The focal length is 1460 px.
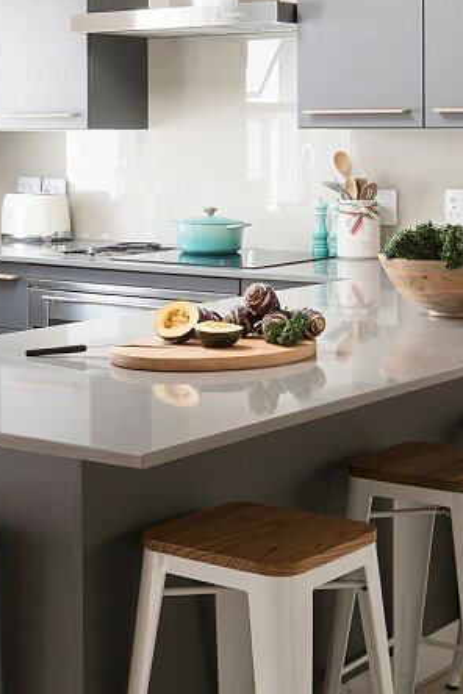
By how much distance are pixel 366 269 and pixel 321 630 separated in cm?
192

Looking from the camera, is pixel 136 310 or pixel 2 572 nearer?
pixel 2 572

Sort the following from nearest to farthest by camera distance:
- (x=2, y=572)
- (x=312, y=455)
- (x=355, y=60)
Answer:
(x=2, y=572), (x=312, y=455), (x=355, y=60)

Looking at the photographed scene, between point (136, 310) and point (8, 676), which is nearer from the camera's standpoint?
point (8, 676)

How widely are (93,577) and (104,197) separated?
3.58 meters

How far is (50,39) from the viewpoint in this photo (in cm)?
550

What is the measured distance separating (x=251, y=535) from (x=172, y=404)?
263 millimetres

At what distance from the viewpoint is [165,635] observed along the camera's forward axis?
107 inches

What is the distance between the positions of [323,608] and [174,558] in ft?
2.85

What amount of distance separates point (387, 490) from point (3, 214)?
3.41 m

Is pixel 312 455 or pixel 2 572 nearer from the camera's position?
pixel 2 572

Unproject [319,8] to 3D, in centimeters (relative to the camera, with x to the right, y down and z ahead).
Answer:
(30, -113, 485)

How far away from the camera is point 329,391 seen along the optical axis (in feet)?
8.64

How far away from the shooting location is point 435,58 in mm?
4630

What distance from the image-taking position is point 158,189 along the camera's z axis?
18.9 ft

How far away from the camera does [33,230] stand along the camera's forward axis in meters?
5.83

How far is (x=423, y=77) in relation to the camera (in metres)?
4.67

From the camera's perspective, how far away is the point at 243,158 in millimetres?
5539

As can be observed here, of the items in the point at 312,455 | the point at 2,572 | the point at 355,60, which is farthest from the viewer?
the point at 355,60

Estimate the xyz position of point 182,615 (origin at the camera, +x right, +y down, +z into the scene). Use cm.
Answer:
(-9, 50, 276)

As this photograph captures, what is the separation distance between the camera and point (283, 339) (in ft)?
9.96

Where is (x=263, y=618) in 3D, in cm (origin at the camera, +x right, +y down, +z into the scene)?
(5, 42, 232)

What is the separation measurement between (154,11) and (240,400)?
285 cm
